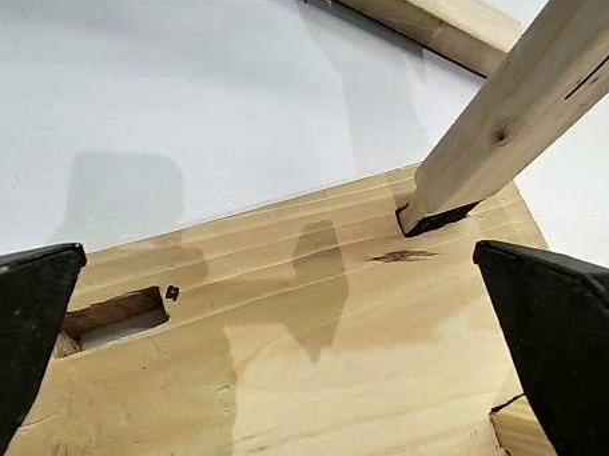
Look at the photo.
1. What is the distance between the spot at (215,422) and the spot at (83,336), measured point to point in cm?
It's about 6.2 cm.
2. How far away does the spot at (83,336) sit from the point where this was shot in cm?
Roughly 14.7 cm.
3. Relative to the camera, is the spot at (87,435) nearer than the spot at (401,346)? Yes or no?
yes
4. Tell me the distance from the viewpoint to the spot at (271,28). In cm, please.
22.5 cm, roughly.
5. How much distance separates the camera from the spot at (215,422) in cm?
It's about 12.8 cm away.
